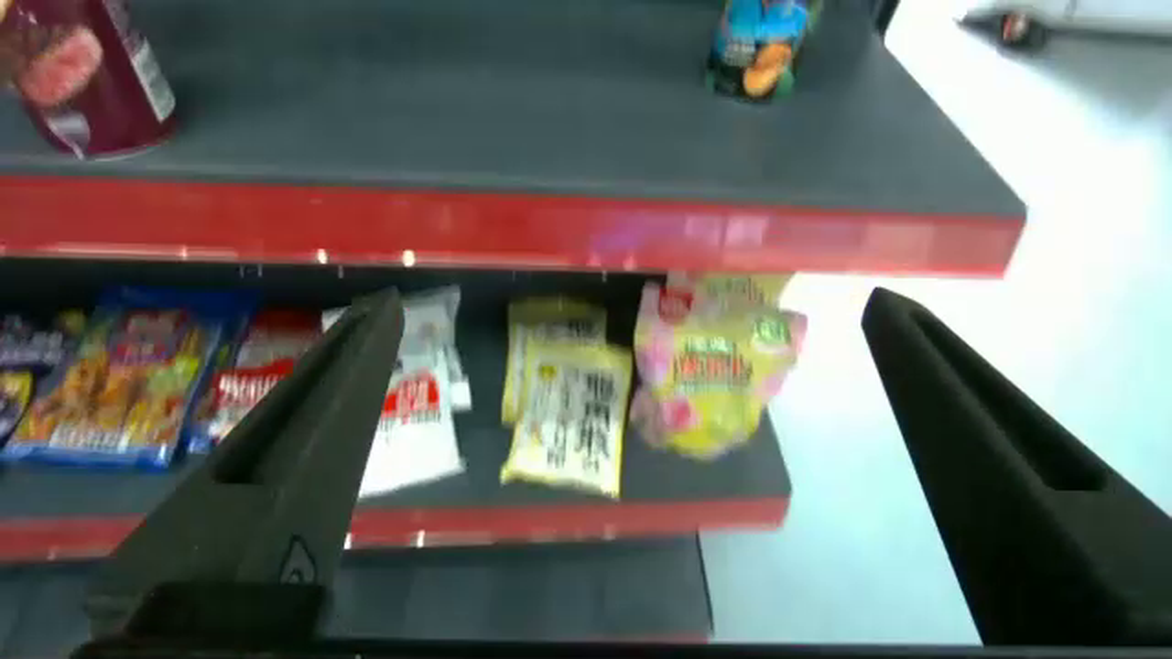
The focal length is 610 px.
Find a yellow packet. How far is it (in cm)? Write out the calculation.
Pixel: (568, 432)
Endpoints: (523, 409), (623, 423)
Apparent span = sqrt((623 - 523)^2 + (423 - 409)^2) = 101 px
Physical span: about 12.0 cm
Depth = focal length * physical span / apparent span = 610 * 12.0 / 101 = 72.5 cm
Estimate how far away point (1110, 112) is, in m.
2.63
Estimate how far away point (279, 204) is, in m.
0.31
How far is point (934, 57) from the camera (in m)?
2.73
